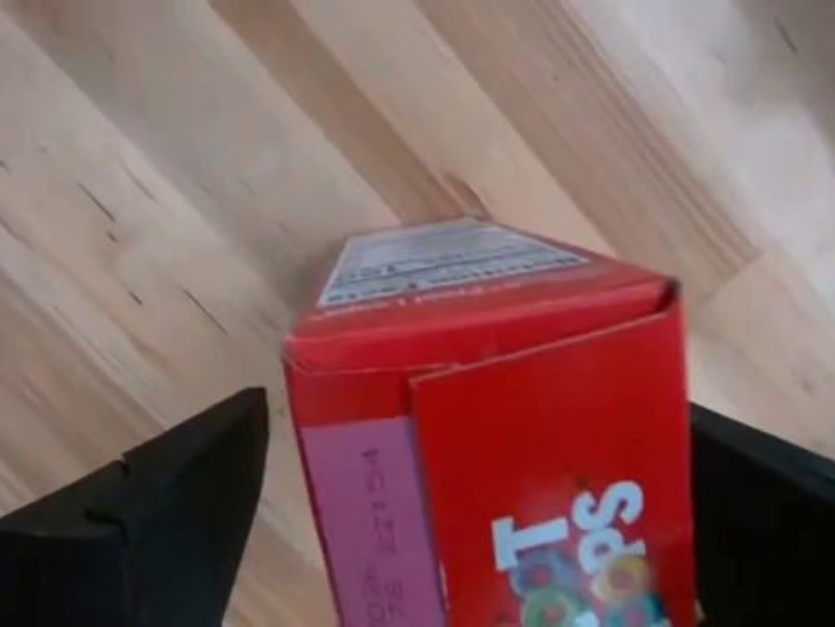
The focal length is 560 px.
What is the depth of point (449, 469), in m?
0.060
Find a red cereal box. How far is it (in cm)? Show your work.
Position in the image: (486, 347)
Opposite edges: (299, 433), (686, 418)
Size in the image = √((686 − 299)² + (433 − 418)²) = 387 px
Actual size ≈ 4.2 cm
Distance from the camera = focal length × actual size ÷ size in the image = 560 × 4.2 ÷ 387 = 6.1 cm
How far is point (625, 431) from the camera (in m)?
0.061
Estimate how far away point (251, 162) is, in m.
0.167
